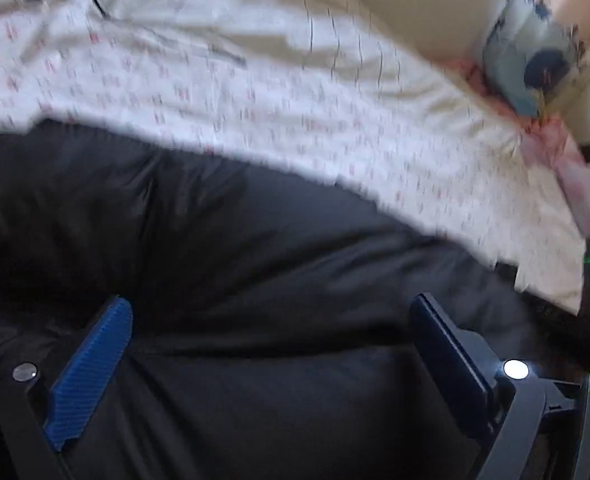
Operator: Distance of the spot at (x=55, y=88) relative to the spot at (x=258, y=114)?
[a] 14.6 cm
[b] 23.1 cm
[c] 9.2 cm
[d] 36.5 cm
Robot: b
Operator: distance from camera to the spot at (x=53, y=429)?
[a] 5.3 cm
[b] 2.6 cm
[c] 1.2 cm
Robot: a
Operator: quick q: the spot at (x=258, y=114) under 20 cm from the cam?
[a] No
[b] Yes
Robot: a
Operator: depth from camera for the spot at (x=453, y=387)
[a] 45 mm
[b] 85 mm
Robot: b
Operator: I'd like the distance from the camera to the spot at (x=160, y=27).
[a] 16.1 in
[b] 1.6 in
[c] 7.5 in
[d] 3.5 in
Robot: a
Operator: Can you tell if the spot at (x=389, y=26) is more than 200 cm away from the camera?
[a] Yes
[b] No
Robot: b
